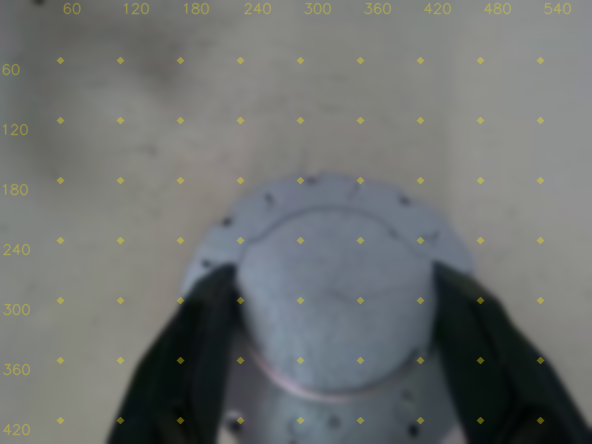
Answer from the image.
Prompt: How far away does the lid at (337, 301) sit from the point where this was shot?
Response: Approximately 95 millimetres.

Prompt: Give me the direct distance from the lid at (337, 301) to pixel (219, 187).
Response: Approximately 82 millimetres.

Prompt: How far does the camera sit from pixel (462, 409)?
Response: Approximately 83 millimetres.

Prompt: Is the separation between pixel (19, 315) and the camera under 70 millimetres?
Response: No.

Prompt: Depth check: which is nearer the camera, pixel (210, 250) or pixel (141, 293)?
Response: Pixel (210, 250).

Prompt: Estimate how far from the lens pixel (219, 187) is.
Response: Approximately 156 millimetres.

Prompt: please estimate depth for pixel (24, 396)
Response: Approximately 121 millimetres.

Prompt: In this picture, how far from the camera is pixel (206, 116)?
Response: Approximately 174 millimetres.

